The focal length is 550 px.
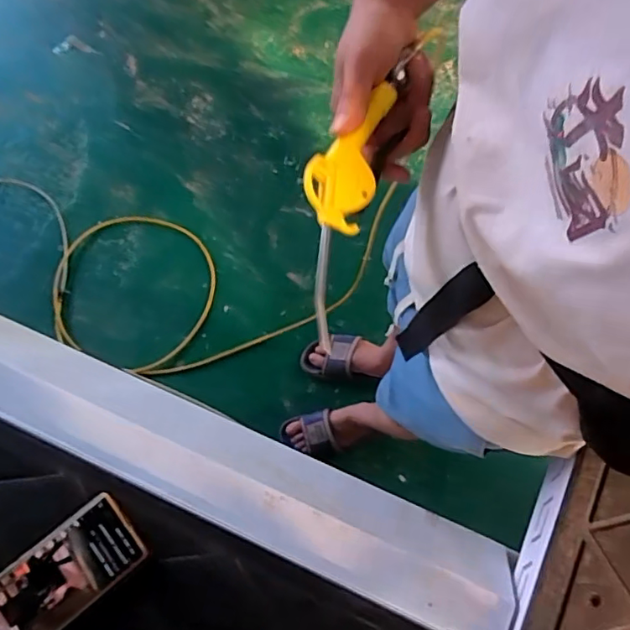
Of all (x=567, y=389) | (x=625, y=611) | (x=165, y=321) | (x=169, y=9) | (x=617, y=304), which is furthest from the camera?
(x=169, y=9)

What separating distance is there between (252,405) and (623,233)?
1271 mm

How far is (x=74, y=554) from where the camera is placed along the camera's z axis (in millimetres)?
525

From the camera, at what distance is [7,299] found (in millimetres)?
1588

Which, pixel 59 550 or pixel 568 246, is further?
pixel 59 550

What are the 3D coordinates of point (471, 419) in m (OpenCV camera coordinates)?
(0.161, 0.106, 0.546)

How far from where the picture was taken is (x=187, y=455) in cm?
63.9

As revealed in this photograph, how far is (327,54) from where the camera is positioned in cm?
174.1

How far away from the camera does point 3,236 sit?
1.700m

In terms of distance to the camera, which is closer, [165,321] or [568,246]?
[568,246]

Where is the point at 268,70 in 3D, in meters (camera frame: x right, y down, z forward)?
(-0.140, -0.793, 1.832)

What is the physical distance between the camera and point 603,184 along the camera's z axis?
21.9 cm

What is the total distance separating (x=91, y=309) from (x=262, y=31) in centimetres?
106.4

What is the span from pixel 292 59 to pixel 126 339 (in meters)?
0.998

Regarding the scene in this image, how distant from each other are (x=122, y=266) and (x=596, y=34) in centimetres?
156.3

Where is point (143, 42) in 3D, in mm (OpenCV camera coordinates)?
(-553, -897, 1895)

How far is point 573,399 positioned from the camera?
1.298 feet

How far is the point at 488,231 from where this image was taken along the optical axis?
0.336 m

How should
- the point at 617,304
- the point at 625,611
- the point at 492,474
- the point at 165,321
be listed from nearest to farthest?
the point at 617,304
the point at 625,611
the point at 492,474
the point at 165,321

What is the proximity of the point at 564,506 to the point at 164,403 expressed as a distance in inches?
20.64

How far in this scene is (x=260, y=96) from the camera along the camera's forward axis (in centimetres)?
177.5

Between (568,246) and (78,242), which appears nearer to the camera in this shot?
(568,246)

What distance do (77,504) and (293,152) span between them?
50.90 inches
